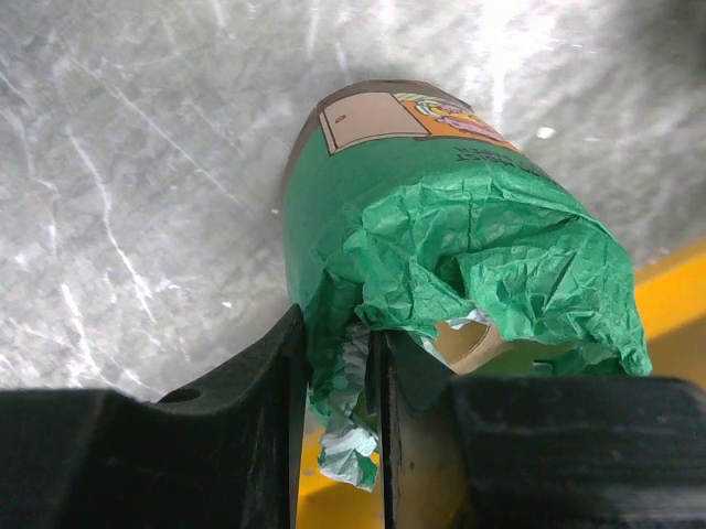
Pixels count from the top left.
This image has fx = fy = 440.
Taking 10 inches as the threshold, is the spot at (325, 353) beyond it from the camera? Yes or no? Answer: no
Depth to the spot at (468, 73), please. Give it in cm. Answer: 21.8 centimeters
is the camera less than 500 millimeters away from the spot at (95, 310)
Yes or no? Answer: yes
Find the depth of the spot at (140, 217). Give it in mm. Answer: 245 millimeters
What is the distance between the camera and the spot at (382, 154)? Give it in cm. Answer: 12.4 centimeters
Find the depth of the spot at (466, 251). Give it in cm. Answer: 11.1 centimeters
